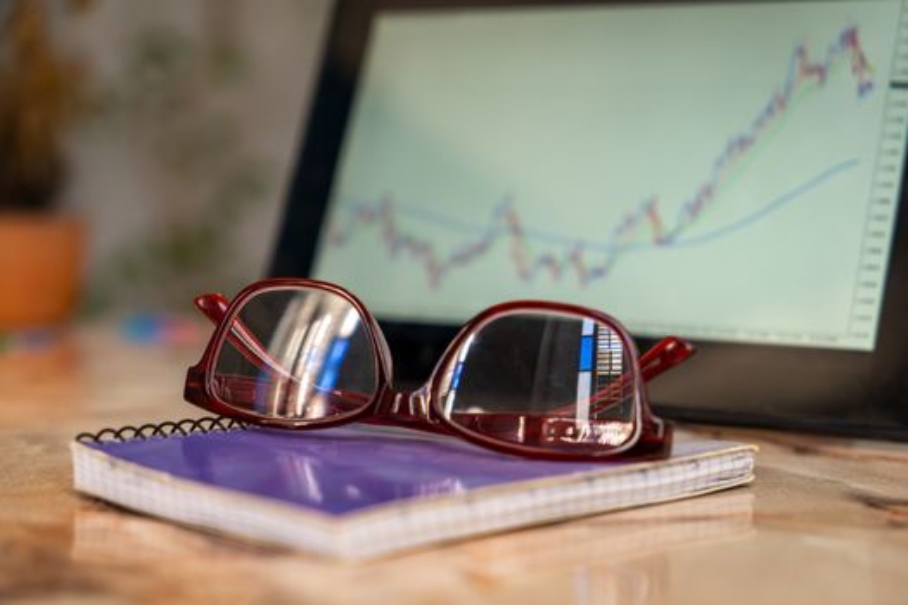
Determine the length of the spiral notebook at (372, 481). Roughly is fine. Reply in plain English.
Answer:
18cm, roughly.
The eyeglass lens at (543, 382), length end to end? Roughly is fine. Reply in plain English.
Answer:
It's about 6cm long.
